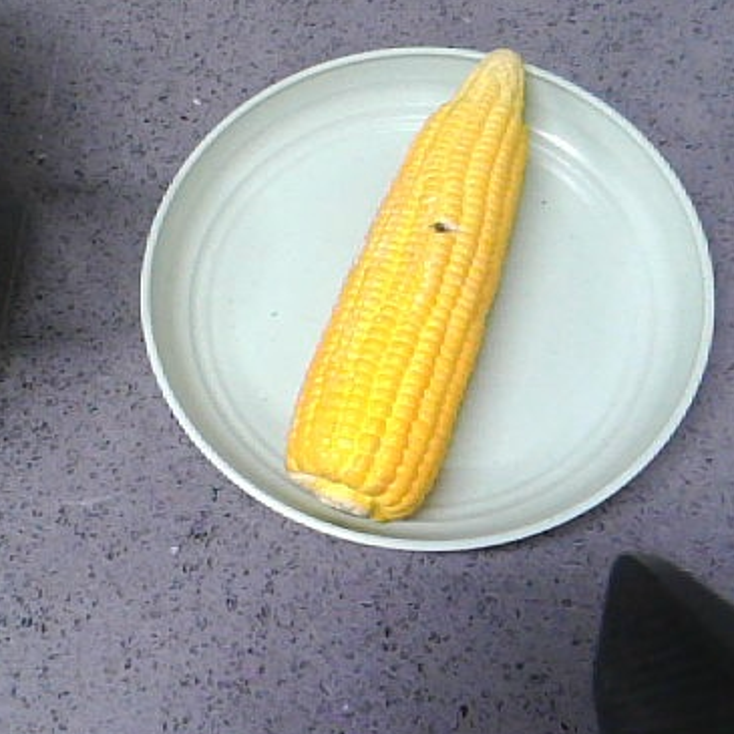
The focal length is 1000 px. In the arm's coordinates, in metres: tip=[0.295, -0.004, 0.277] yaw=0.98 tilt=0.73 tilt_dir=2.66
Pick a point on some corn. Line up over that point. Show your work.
Corn: pixel (391, 367)
Spot straight below the gripper: (346, 703)
Error right in the picture ≈ 0.016 m
Error up in the picture ≈ 0.097 m
Picture right, in the arm's axes = (cos(yaw), sin(yaw)) = (cos(0.98), sin(0.98)) = (0.557, 0.830)
Picture up, in the arm's axes = (-sin(yaw), cos(yaw)) = (-0.830, 0.557)
Move = error right × picture right + error up × picture up = 0.016 × (0.557, 0.830) + 0.097 × (-0.830, 0.557) = (-0.072, 0.067) m
Target = tip + move = (0.295, -0.004) + (-0.072, 0.067) = (0.223, 0.063) m
Length of the move = √((-0.072)² + 0.067²) = 0.098 m
Lined up already (within 0.02 m)? 0.098 ≥ 0.02, so no
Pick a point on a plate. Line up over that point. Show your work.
Plate: pixel (588, 375)
Spot straight below the gripper: (346, 703)
Error right in the picture ≈ 0.084 m
Error up in the picture ≈ 0.110 m
Picture right, in the arm's axes = (cos(yaw), sin(yaw)) = (cos(0.98), sin(0.98)) = (0.557, 0.830)
Picture up, in the arm's axes = (-sin(yaw), cos(yaw)) = (-0.830, 0.557)
Move = error right × picture right + error up × picture up = 0.084 × (0.557, 0.830) + 0.110 × (-0.830, 0.557) = (-0.045, 0.131) m
Target = tip + move = (0.295, -0.004) + (-0.045, 0.131) = (0.250, 0.127) m
Length of the move = √((-0.045)² + 0.131²) = 0.139 m
Lined up already (within 0.02 m)? 0.139 ≥ 0.02, so no
